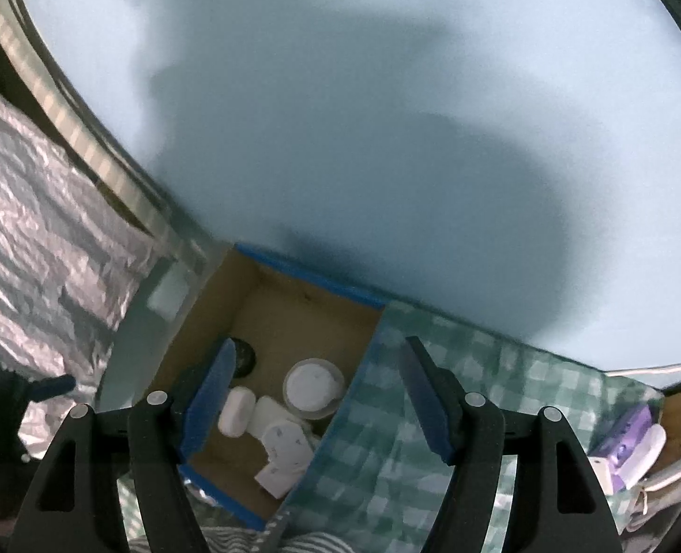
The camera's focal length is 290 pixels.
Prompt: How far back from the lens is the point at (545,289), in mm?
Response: 265 millimeters.

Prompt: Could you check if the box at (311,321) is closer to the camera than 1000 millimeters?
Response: Yep.

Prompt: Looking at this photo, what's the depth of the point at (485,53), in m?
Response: 0.114 meters.

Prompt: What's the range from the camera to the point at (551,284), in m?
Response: 0.253 meters.

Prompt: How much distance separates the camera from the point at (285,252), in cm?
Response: 48.4 centimeters.

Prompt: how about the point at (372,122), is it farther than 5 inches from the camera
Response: Yep.

